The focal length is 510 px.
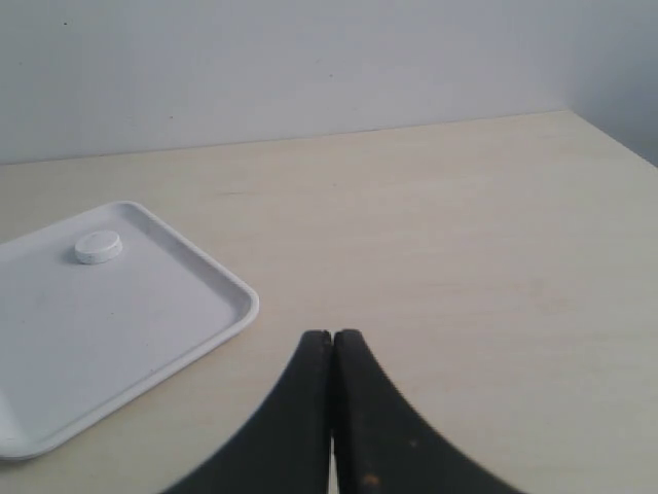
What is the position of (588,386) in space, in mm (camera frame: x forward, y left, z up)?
(334, -171, -104)

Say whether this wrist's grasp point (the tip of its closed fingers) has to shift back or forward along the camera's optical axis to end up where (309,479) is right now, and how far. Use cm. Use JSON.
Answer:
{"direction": "back", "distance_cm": 5.7}

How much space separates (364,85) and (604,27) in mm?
325

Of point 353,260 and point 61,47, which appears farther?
point 61,47

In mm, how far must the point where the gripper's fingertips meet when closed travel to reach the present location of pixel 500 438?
230

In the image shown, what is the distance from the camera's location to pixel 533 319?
0.388m

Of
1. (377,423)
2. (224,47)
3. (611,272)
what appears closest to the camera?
(377,423)

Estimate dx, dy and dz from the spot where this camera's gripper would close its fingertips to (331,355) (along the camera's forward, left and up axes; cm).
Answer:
(-1.8, 0.1, 0.8)

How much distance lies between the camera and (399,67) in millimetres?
666

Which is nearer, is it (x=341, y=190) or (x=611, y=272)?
(x=611, y=272)

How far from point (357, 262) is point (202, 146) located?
337 millimetres

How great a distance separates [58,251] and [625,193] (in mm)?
577

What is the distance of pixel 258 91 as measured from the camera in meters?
0.659

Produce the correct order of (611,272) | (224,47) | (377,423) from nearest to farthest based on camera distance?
(377,423)
(611,272)
(224,47)

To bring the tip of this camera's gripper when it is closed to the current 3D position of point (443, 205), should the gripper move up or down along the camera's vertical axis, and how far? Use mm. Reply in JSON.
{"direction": "up", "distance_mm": 57}

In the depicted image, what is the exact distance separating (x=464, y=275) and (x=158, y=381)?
0.255 m

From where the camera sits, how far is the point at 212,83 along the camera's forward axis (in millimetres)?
646

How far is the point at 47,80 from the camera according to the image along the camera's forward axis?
24.36 inches

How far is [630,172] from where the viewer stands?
1.904 feet

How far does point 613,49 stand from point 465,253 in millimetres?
441

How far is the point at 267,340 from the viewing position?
0.378 metres

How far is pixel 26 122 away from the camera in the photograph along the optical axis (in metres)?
0.644

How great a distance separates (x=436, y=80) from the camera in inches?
26.95

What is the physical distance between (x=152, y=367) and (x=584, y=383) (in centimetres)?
29.4

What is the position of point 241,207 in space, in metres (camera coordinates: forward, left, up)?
(0.544, 0.093, 0.021)

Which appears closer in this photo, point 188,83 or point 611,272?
point 611,272

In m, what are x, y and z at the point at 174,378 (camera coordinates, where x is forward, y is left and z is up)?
(0.350, 0.105, -0.104)
